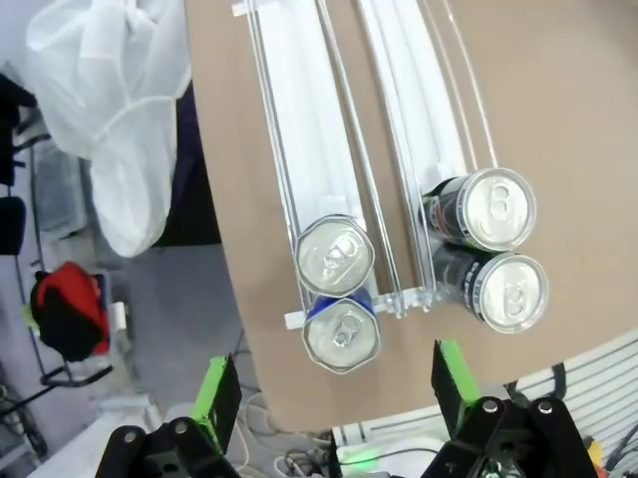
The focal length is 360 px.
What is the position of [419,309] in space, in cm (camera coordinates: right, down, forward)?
(9.9, 5.5, 37.2)

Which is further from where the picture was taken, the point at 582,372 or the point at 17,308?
the point at 17,308

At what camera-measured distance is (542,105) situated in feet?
1.122

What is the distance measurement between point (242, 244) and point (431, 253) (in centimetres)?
19.5

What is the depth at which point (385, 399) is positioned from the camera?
385mm

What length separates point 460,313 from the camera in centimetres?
37.1

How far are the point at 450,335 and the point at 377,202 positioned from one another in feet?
0.540

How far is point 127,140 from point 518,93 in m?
0.793

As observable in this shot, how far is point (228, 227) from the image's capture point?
1.219ft

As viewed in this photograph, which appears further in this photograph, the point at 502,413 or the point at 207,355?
the point at 207,355

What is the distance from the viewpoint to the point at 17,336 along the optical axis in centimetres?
137.0

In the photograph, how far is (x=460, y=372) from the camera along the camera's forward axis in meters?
0.112

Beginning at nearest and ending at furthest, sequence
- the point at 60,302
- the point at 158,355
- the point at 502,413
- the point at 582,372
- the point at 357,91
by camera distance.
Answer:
the point at 502,413 < the point at 357,91 < the point at 582,372 < the point at 60,302 < the point at 158,355

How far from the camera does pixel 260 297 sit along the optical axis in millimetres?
377

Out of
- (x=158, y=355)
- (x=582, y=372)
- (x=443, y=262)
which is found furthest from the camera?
(x=158, y=355)

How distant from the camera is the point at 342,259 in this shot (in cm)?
22.4

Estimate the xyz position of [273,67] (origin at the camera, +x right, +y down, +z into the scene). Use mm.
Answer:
(-57, -205, 349)

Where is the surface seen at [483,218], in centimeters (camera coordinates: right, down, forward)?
(10.2, -2.5, 21.7)

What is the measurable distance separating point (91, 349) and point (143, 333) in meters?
0.247

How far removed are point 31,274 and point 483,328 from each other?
5.823 feet

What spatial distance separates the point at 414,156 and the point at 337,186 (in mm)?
85

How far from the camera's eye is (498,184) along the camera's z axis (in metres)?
0.214

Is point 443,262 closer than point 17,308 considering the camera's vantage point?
Yes
